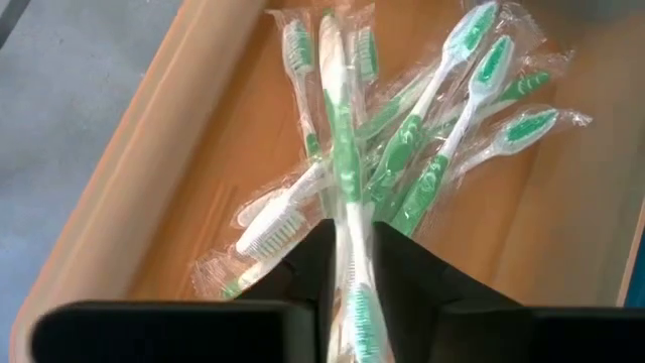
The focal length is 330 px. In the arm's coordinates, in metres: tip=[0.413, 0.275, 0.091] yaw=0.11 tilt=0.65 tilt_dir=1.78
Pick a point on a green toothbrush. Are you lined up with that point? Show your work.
Green toothbrush: pixel (343, 192)
Going straight down, the gripper lands at: (354, 249)
Gap right in the picture ≈ -0.004 m
Gap up in the picture ≈ 0.025 m
Picture right, in the arm's axes = (cos(yaw), sin(yaw)) = (cos(0.11), sin(0.11)) = (0.994, 0.110)
Picture up, in the arm's axes = (-sin(yaw), cos(yaw)) = (-0.110, 0.994)
Move = gap right × picture right + gap up × picture up = -0.004 × (0.994, 0.110) + 0.025 × (-0.110, 0.994) = (-0.007, 0.024) m
Target = tip + move = (0.413, 0.275) + (-0.007, 0.024) = (0.406, 0.299) m
Distance to move = √((-0.007)² + 0.024²) = 0.025 m
Lined up (within 0.02 m)? 0.025 ≥ 0.02, so no
